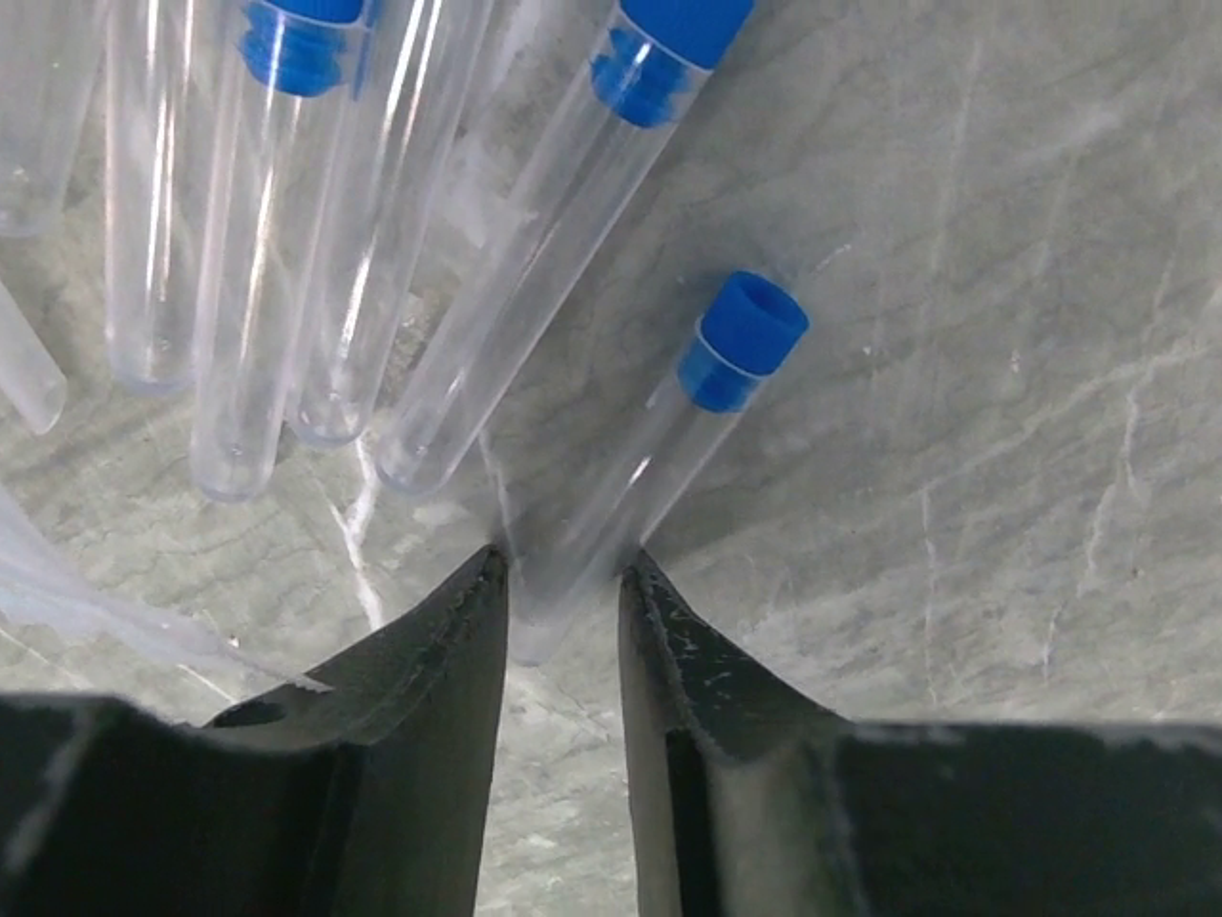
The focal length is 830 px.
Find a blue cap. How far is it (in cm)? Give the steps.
Pixel: (753, 323)
Endpoints: (695, 401), (780, 288)
Size in the image = √((780 - 695)² + (401 - 288)²) = 141 px
Physical size ≈ 2.0 cm
Distance = focal length · physical size / size in the image = 830 · 2.0 / 141 = 11.8 cm
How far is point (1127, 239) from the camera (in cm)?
11.1
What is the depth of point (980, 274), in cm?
11.5
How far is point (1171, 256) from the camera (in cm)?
11.2
